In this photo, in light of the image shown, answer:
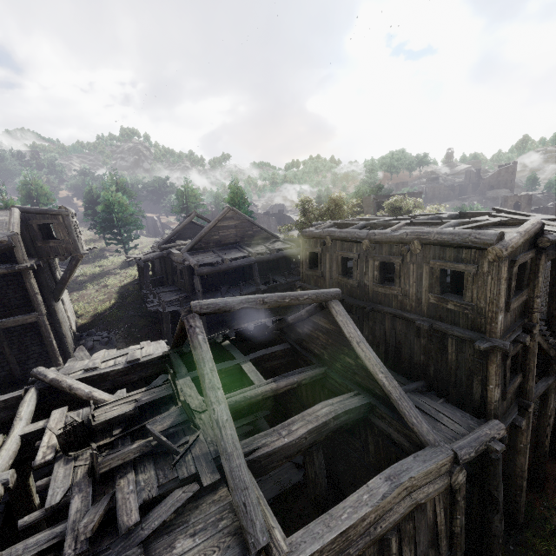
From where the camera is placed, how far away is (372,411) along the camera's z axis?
8234mm

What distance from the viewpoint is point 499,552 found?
8.43 metres

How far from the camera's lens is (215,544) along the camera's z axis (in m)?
4.95

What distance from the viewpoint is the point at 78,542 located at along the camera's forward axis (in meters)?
4.88

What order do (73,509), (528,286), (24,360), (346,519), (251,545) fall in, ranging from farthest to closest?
(24,360)
(528,286)
(73,509)
(346,519)
(251,545)

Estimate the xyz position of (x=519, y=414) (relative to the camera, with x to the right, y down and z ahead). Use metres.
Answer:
(8.25, 4.66, 9.48)

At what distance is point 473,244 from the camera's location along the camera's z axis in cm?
777

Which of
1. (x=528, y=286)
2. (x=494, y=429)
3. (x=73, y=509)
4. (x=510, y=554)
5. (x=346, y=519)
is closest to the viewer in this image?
(x=346, y=519)

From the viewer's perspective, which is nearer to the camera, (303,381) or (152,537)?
(152,537)

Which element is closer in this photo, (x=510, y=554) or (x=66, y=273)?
(x=510, y=554)

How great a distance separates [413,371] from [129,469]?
9.26 metres

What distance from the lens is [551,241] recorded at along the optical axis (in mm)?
7805

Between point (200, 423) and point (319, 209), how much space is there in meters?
23.6

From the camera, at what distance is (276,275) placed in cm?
2444

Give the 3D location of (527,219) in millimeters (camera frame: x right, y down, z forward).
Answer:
(7545, -1772, 8398)

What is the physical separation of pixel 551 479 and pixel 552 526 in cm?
238

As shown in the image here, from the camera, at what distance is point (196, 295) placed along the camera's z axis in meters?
19.2

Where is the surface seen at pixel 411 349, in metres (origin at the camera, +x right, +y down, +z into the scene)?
(4.87, 2.62, 10.15)

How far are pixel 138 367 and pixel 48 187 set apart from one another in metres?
33.0

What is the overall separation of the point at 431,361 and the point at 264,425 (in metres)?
8.66

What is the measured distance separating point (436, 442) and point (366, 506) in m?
2.52

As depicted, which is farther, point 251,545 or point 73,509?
point 73,509

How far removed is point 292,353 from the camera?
38.9ft
